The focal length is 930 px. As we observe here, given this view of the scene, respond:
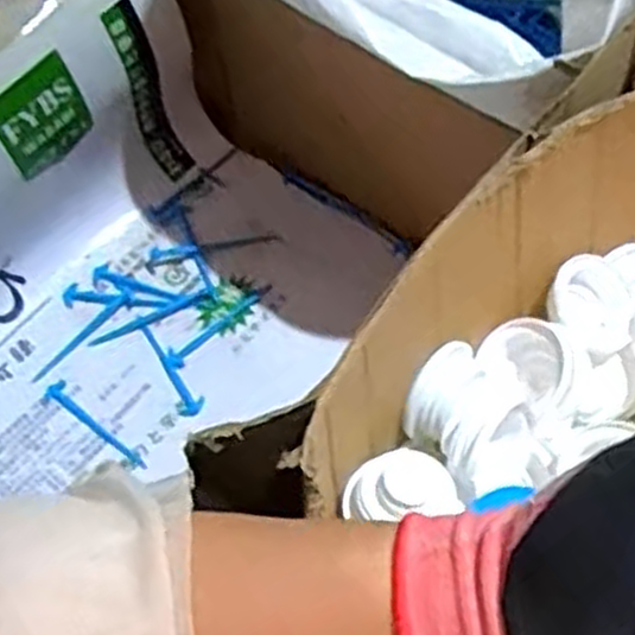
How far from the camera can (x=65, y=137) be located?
90.0cm

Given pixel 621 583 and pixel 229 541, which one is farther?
pixel 229 541

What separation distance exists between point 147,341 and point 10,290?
0.143m

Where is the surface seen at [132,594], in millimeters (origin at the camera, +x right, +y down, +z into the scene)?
(-63, 96, 326)

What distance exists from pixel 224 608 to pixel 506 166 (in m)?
0.348

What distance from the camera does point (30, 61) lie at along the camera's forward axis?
83.1 cm

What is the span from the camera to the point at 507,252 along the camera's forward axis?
2.068 feet

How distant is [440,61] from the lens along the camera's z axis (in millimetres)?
719

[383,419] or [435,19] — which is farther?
[435,19]

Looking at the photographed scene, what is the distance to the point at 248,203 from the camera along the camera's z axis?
3.452 feet

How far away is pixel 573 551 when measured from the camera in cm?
28.7

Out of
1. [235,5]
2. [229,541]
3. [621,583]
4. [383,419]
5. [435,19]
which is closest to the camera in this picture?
[621,583]

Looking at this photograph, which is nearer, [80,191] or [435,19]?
[435,19]

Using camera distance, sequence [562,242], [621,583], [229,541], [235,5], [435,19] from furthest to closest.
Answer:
[235,5] → [435,19] → [562,242] → [229,541] → [621,583]

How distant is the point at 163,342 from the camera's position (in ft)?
3.120

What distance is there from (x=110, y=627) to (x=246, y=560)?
5.0 cm

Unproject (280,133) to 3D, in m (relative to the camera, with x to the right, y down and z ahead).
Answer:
(-0.039, -0.205, 1.059)

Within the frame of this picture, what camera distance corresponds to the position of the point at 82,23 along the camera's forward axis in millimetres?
854

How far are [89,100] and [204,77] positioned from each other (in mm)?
151

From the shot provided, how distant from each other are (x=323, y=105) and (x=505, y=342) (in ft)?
1.528

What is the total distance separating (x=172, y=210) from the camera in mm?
1025

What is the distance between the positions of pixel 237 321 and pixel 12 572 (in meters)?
0.630

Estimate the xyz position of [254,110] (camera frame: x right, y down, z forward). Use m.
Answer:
(-0.067, -0.225, 1.040)
